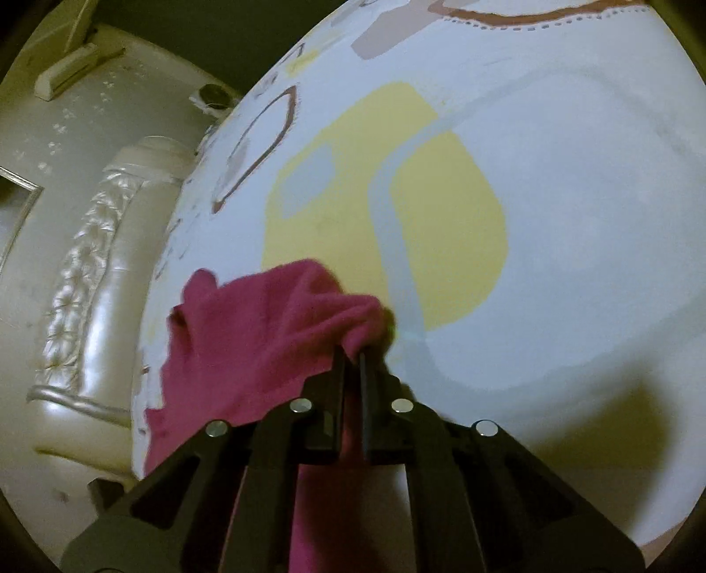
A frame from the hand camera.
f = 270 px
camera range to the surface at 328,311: 4.6 in
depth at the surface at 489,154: 4.0 in
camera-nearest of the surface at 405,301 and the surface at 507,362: The surface at 507,362
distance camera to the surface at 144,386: 23.3 in
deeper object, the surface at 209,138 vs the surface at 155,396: The surface at 209,138
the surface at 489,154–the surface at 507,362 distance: 3.6 in
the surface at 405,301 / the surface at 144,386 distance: 34.0 in
